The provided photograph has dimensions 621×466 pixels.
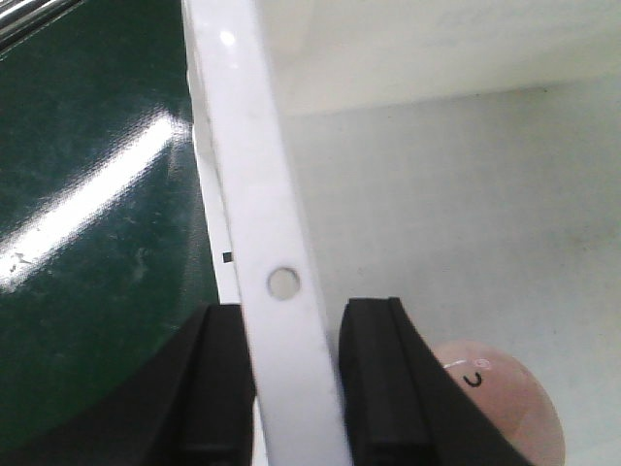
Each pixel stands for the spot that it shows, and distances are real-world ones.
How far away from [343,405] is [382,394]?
15 mm

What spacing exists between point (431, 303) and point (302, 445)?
255 mm

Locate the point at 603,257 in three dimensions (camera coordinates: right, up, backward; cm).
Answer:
(22.2, -3.3, -35.2)

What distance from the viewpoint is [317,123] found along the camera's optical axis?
13.74 inches

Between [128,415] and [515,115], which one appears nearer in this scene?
[128,415]

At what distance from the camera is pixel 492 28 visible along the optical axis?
282 millimetres

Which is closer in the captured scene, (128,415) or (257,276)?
(128,415)

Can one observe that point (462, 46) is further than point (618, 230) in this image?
No

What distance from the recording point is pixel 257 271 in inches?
3.86

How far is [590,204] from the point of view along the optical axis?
36.3 cm

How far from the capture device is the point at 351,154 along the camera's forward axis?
348 mm

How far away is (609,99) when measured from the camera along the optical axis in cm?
38.6

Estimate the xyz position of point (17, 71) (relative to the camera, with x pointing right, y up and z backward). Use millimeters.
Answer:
(-268, 136, -465)

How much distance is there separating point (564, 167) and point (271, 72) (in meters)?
0.329

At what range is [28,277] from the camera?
0.392 metres

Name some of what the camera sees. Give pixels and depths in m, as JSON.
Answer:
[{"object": "mauve plush toy", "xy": [505, 398], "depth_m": 0.231}]

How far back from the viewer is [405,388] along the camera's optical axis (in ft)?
0.267

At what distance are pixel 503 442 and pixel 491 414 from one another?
0.594ft
